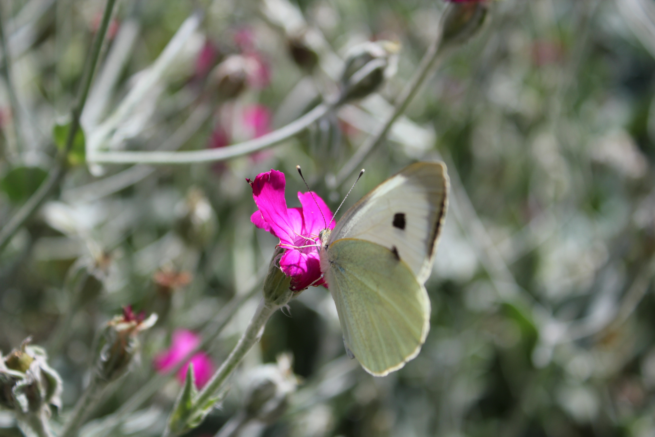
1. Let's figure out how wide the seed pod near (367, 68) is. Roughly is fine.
Around 1 cm across.
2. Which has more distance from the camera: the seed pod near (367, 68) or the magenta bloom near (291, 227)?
I'd go with the seed pod.
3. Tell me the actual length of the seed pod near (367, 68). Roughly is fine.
It comes to about 2 cm.
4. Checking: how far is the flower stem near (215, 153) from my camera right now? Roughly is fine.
21 cm.
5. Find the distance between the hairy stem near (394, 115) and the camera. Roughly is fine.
Looks like 21 cm.
